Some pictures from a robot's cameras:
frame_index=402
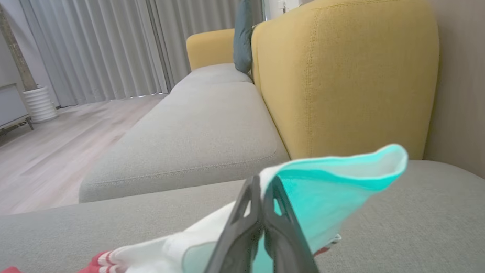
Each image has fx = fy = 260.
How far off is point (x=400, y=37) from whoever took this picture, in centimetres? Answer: 49.6 cm from the camera.
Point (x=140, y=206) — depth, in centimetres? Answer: Roughly 44.6 cm from the viewpoint.
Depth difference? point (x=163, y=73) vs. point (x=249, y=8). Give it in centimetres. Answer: Something like 189.1 cm.
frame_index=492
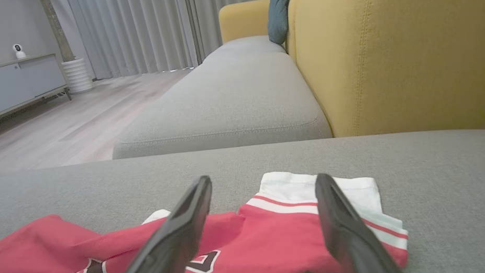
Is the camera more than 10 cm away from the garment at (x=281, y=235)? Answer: Yep.
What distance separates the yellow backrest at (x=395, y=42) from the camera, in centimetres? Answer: It's about 45.3 cm away.
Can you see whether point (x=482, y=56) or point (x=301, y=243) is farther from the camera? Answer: The farther one is point (x=482, y=56).
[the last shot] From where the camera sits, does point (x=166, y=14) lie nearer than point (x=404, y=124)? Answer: Nope.
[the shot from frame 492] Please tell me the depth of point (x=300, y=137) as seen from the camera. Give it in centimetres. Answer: I'd estimate 60.4 cm.
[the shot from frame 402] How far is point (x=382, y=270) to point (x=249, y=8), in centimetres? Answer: Roughly 188.5 cm in a straight line.
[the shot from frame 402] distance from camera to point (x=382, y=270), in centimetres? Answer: I'd estimate 24.9 cm.
